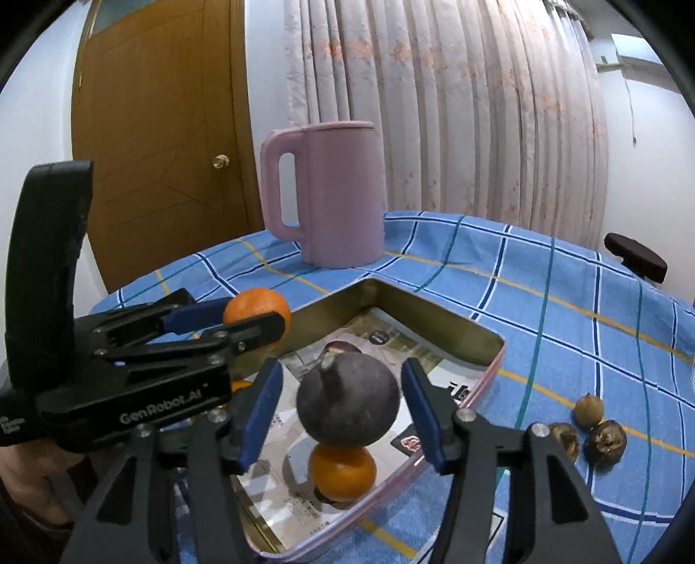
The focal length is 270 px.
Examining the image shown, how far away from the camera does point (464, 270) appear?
341mm

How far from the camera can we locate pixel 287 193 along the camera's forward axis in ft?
2.987

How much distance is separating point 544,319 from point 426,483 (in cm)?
23.0

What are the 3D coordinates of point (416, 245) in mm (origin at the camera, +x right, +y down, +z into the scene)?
(126, -84, 416)

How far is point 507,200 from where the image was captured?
1093 millimetres

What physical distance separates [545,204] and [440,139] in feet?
2.873

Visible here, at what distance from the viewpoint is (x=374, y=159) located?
1.117ft

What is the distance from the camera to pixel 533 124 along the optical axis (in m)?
0.905

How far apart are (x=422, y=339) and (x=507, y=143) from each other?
1298 millimetres

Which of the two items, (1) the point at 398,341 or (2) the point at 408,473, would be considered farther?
(1) the point at 398,341

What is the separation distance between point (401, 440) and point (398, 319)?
0.413 ft

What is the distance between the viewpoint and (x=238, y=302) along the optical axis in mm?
167

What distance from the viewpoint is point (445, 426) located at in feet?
0.217

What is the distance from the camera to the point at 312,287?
34.3cm

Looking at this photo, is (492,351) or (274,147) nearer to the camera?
(492,351)

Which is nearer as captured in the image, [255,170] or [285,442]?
[285,442]

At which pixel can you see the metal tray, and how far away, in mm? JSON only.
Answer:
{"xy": [491, 343], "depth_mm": 172}

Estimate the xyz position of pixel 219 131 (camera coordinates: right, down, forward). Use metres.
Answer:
(-0.458, -0.635, 0.799)
